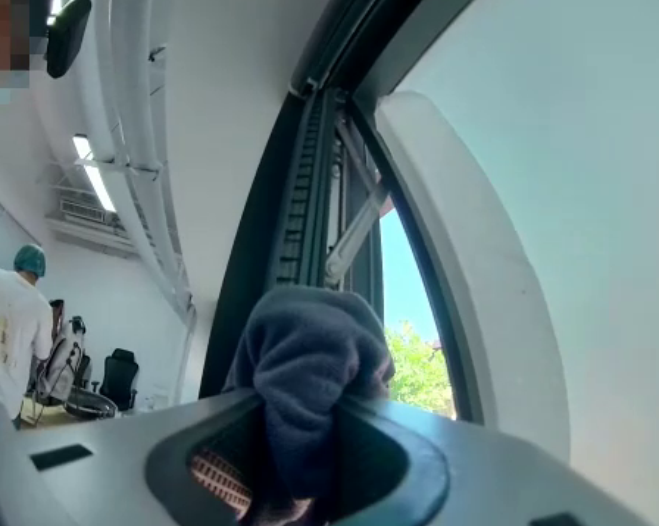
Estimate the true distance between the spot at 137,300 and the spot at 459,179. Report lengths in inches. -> 157.4 inches.
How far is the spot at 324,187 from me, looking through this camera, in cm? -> 18.6 centimeters.
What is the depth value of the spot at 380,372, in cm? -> 9.5 centimeters.
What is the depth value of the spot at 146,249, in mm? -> 1399 millimeters.
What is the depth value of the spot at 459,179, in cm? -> 22.0 centimeters.
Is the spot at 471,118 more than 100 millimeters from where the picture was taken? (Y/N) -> Y.
